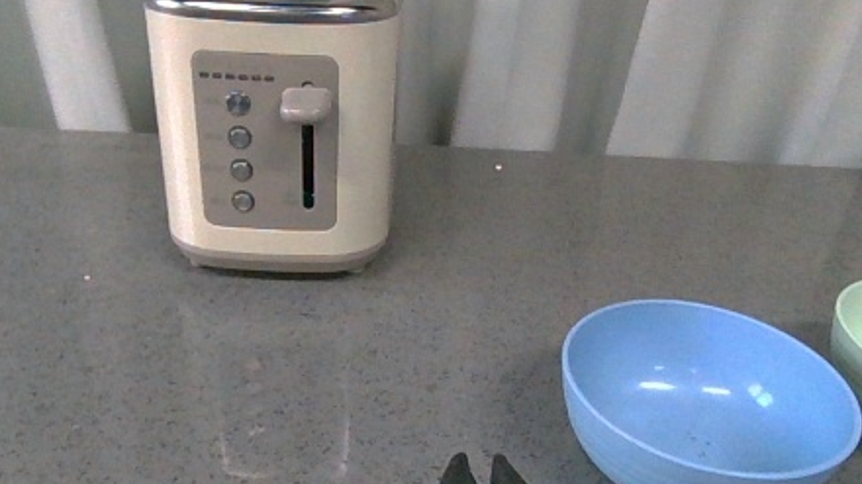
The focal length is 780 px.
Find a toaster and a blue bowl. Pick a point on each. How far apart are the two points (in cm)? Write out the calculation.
Toaster: at (271, 38), depth ~ 42.9 cm
Blue bowl: at (706, 414), depth ~ 40.7 cm
Offset in the image plane ~ 30.8 cm
Depth offset = 42.9 - 40.7 = 2.2 cm
Total distance = sqrt(offset in the image plane**2 + depth offset**2) = sqrt(30.8**2 + 2.2**2) = 30.9 cm
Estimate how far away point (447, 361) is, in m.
0.458
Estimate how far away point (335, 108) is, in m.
0.449
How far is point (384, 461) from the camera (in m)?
0.382
